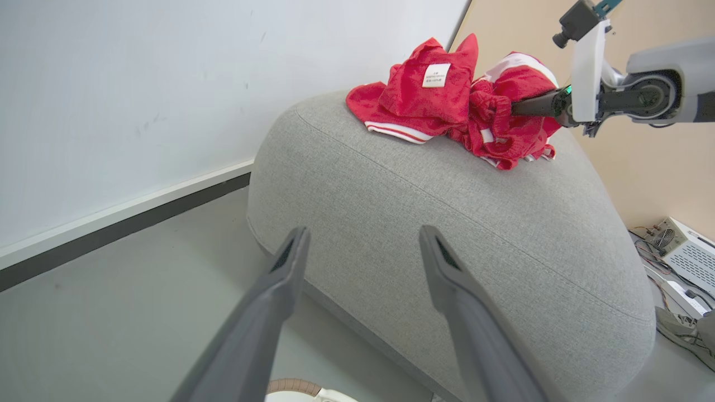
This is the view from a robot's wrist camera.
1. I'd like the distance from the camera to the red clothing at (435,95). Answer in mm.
313mm from the camera.
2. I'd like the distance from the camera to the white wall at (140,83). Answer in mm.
384mm from the camera.
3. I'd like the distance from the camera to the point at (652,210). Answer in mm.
1261mm from the camera.
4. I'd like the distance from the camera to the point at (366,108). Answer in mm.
359mm from the camera.
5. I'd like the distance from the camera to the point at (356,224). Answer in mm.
332mm from the camera.
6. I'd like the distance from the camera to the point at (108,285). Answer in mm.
418mm from the camera.
